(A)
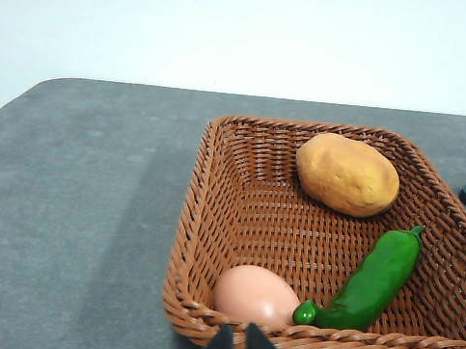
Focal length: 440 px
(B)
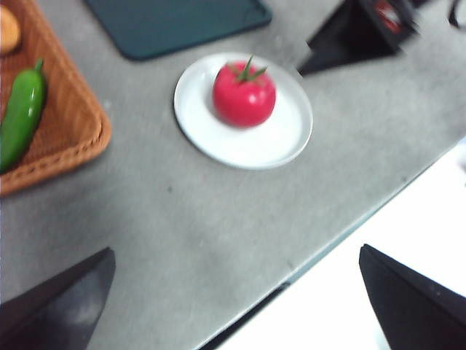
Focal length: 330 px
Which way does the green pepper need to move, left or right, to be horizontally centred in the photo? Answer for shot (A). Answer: left
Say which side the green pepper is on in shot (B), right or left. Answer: left
